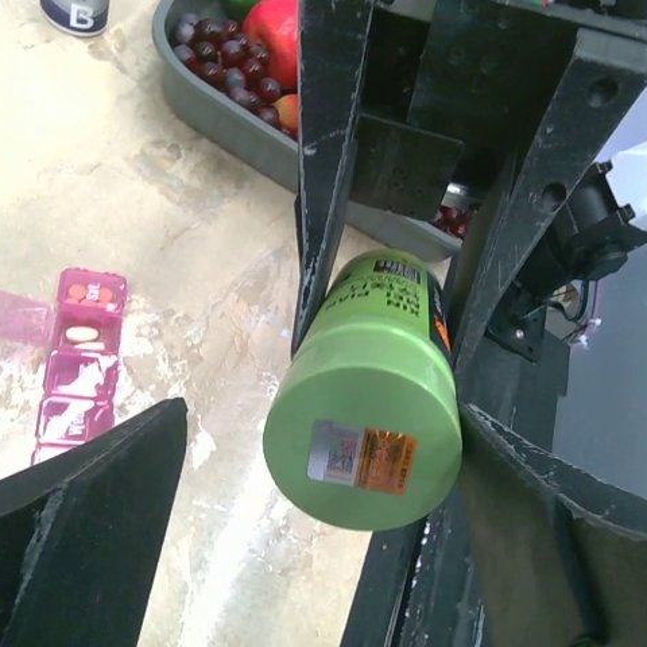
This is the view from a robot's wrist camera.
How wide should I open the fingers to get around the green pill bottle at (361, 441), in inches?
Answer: 1.8 in
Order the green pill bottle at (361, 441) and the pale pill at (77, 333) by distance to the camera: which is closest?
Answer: The green pill bottle
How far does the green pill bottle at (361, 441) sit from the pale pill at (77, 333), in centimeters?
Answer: 27.5 cm
